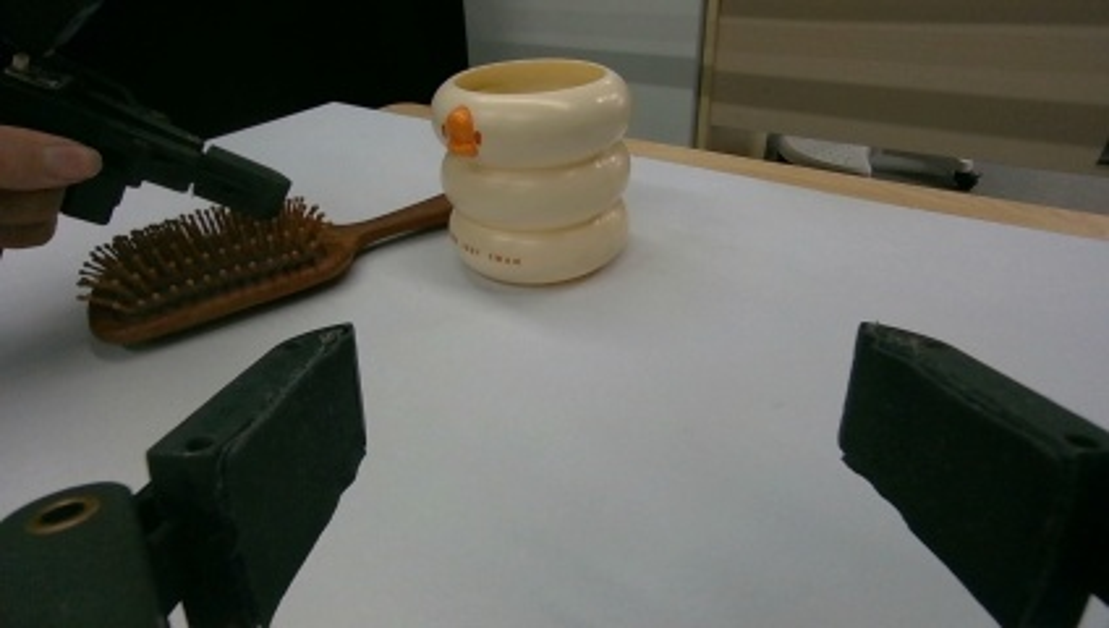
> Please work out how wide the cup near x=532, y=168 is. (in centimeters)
9.5
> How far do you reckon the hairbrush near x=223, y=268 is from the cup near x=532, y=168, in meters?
0.167
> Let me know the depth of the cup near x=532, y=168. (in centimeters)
26.9
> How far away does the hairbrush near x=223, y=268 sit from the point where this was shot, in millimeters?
291
